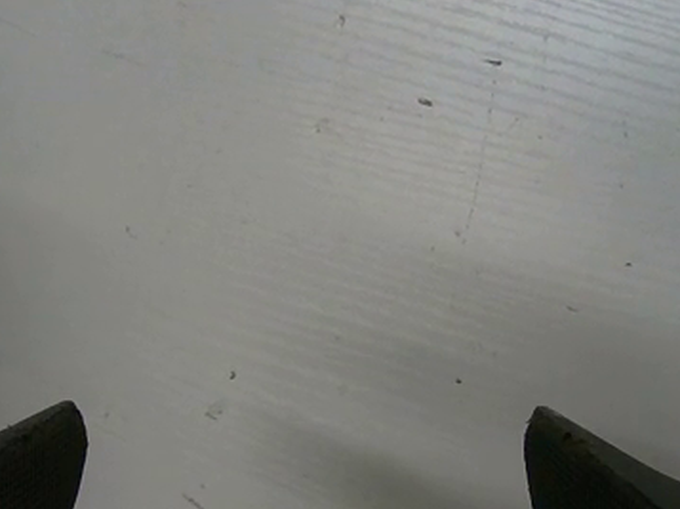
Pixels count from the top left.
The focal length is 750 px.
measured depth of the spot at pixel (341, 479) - 24.5 centimeters
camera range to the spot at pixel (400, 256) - 23.2 centimeters
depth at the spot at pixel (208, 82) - 24.8 centimeters
